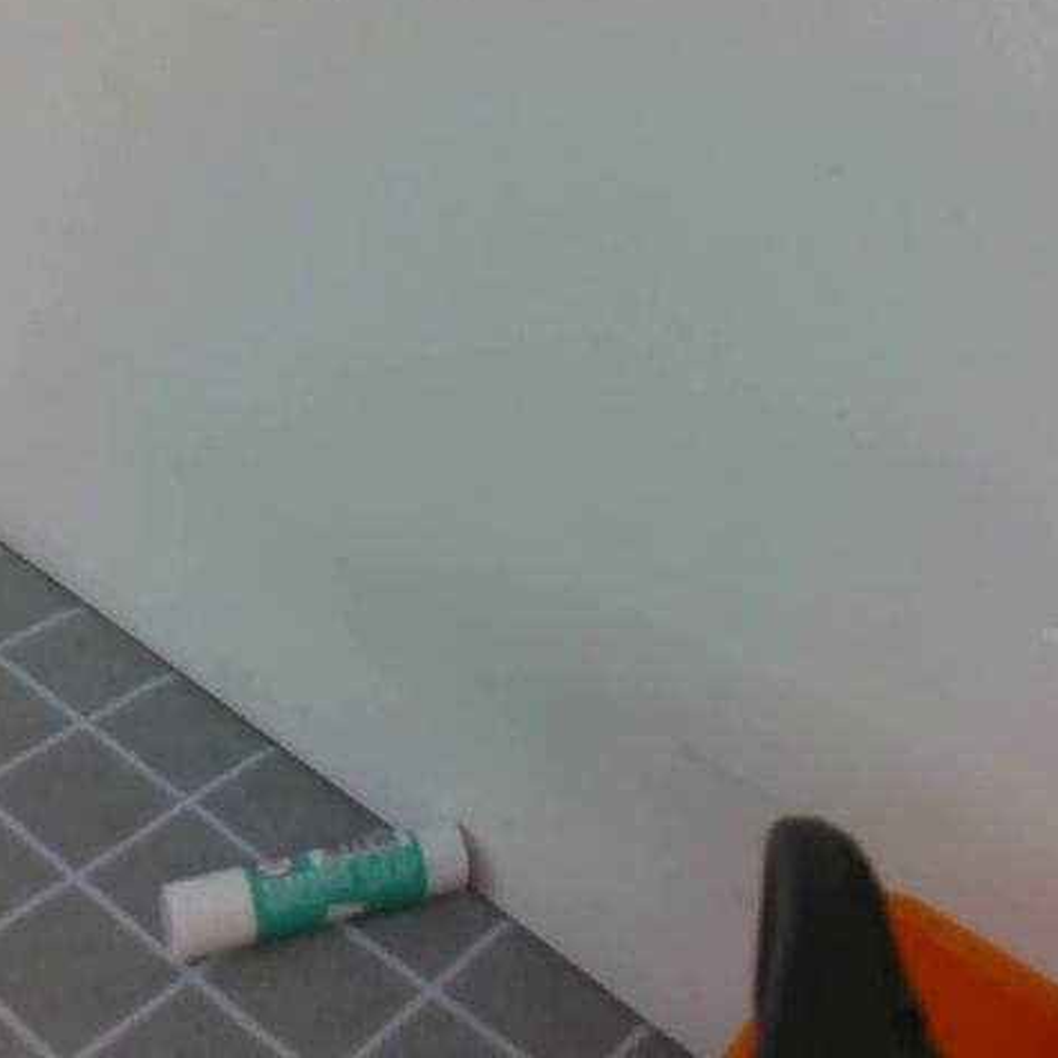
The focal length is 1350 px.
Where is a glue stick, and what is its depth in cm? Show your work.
Position in the image: (316, 886)
Edge pixels: (163, 926), (466, 850)
Span in pixels = sqrt((466 - 163)^2 + (926 - 850)^2) = 312 px
Actual span ≈ 8.2 cm
Depth = focal length * actual span / span in pixels = 1350 * 8.2 / 312 = 35.5 cm
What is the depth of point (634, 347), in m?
0.272
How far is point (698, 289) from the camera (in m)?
0.257
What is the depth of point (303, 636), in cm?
38.6
